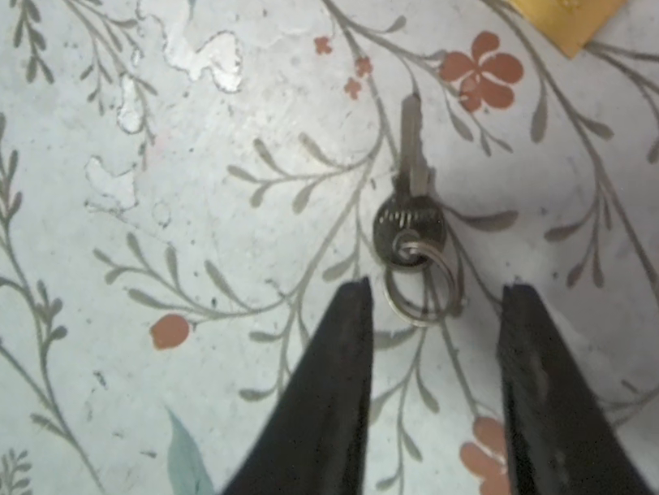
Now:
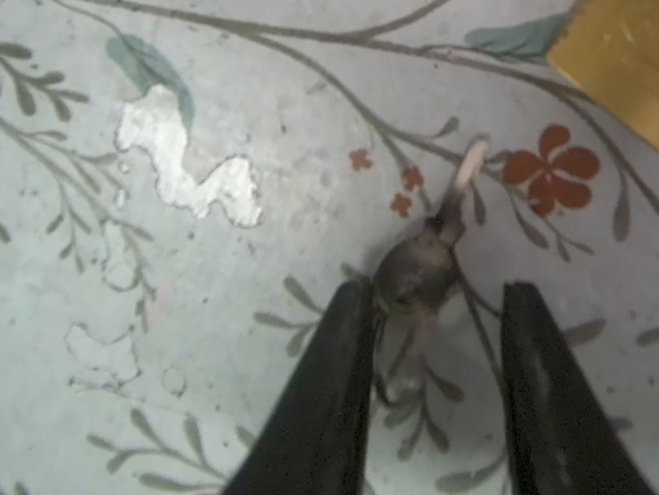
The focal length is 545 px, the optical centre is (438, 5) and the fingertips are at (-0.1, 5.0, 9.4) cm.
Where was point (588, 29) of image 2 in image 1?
out of view
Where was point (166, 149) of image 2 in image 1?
[174, 20]
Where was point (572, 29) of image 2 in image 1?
out of view
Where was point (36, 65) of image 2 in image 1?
out of view
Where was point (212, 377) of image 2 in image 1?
[190, 215]
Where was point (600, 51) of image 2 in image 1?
out of view
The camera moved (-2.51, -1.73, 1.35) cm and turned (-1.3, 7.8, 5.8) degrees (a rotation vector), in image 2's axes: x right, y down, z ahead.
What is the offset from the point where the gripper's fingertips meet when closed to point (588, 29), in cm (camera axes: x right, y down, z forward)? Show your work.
In image 1: out of view, so can't triangulate
Estimated depth ≈ 8.4 cm
Right of the camera = (x − centre x) × depth ÷ focal length = (588 − 438) × 8.4 ÷ 545 = 2.3 cm
Down from the camera = (y − centre y) × depth ÷ focal length = (29 − 5) × 8.4 ÷ 545 = 0.4 cm
Offset = (right, down, depth) − fingertips = (2.3, 0.4, 8.4) − (-0.1, 5.0, 9.4) = (2.4, -4.6, -1.0) cm
Between the fingers? no
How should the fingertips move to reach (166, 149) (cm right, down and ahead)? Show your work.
In image 1: (174, 20)
Lens distortion: small
With the camera's turn undone = (174, 20) rotated by (1.3, -7.8, -5.8) degrees = (78, 41)
Disparity in y = 41 − 149 = -108 px
Pixels from centre = 41 − 5 = 36 px
Depth = (focal length × move down − pixels from centre × move ahead) ÷ disparity = (545 × (-1.73) − 36 × 1.35) ÷ (-108) = (-942.85 − 48.6) ÷ (-108) = -991.45 ÷ (-108) = 9.2 cm
Right of the camera = (x − centre x) × depth ÷ focal length = (166 − 438) × 9.2 ÷ 545 = -4.6 cm
Down from the camera = (y − centre y) × depth ÷ focal length = (149 − 5) × 9.2 ÷ 545 = 2.4 cm
Offset = (right, down, depth) − fingertips = (-4.6, 2.4, 9.2) − (-0.1, 5.0, 9.4) = (-4.5, -2.6, -0.2) cm
Between the fingers? no
